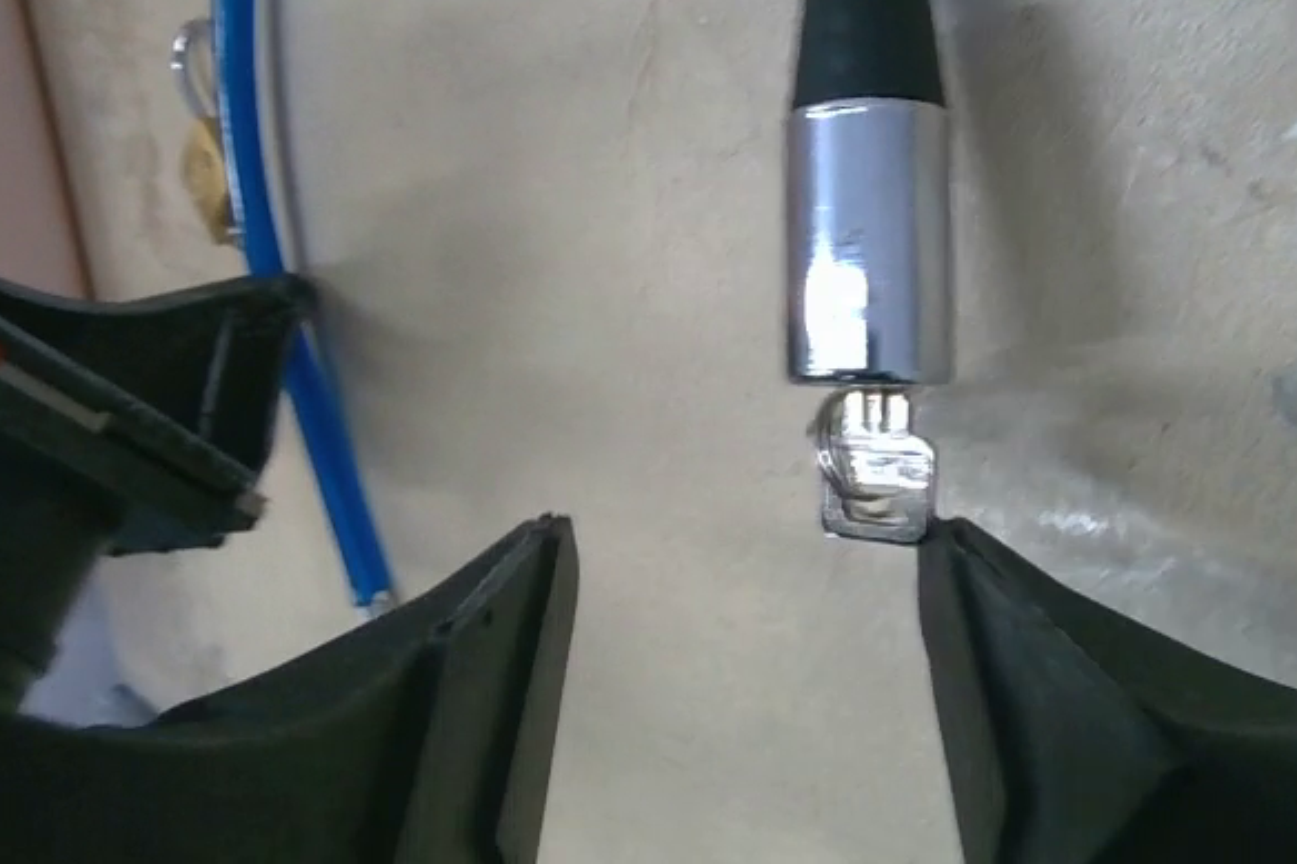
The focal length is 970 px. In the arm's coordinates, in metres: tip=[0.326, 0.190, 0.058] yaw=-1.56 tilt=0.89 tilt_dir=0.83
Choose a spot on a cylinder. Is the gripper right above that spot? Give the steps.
Cylinder: at (865, 174)
Where the gripper would land: (911, 440)
Gap right in the image ≈ 0.014 m (measured in the arm's xy plane; from this camera angle, the point appears left of the landing spot)
Gap up in the image ≈ 0.052 m
Image right, in the arm's axes = (cos(yaw), sin(yaw)) = (cos(-1.56), sin(-1.56)) = (0.011, -1.000)
Image up, in the arm's axes = (-sin(yaw), cos(yaw)) = (1.000, 0.011)
Move = gap right × image right + gap up × image up = 0.014 × (0.011, -1.000) + 0.052 × (1.000, 0.011) = (0.052, -0.013) m
Target = tip + move = (0.326, 0.190) + (0.052, -0.013) = (0.378, 0.177) m
Length of the move = √(0.052² + (-0.013)²) = 0.054 m
Lined up (within 0.02 m)? 0.054 ≥ 0.02, so no
